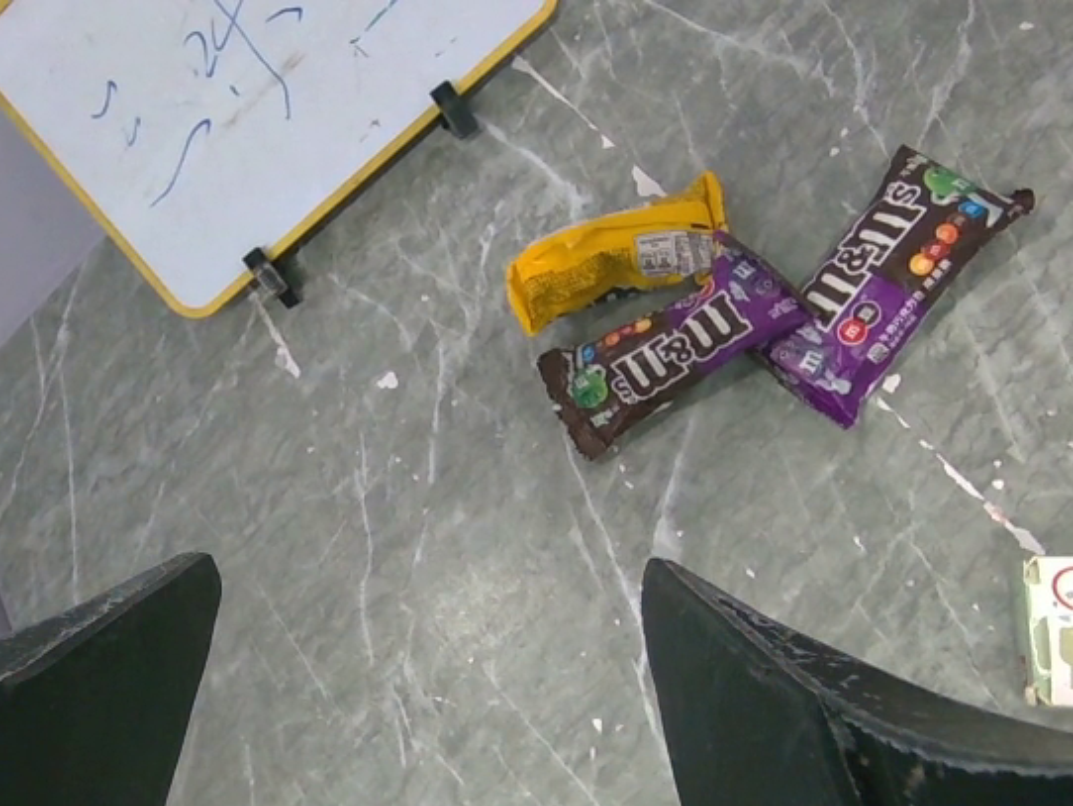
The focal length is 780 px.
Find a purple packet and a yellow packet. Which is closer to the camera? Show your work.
Purple packet: pixel (927, 218), depth ≈ 32.7 cm
Yellow packet: pixel (642, 248), depth ≈ 36.8 cm
Compare the depths: 32.7 < 36.8
Closer: purple packet
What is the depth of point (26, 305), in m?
0.607
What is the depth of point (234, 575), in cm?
47.3
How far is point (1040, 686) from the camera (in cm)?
27.4
